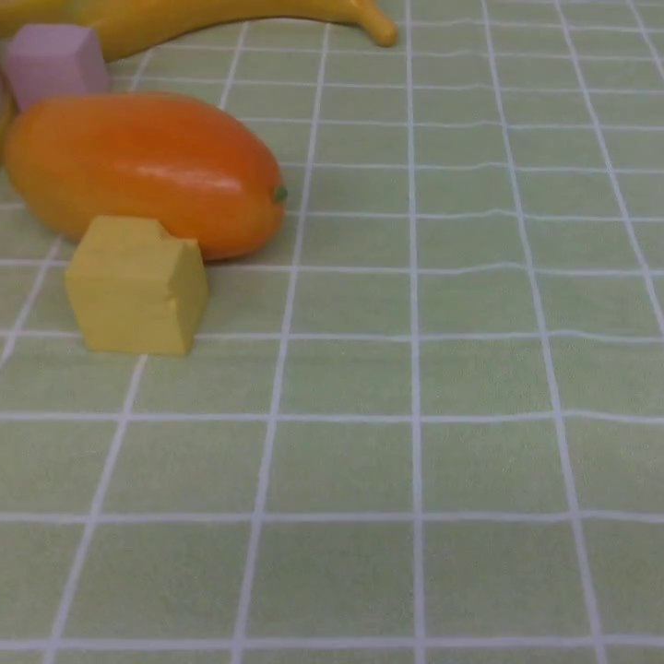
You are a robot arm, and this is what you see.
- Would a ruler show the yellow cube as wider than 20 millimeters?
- yes
